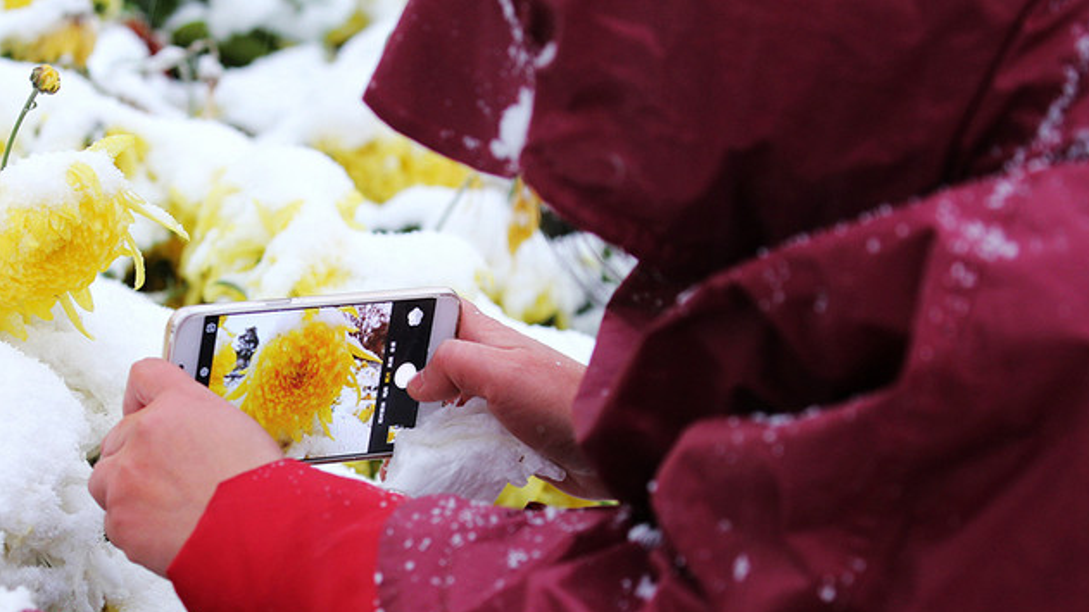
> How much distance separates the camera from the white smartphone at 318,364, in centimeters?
110.2
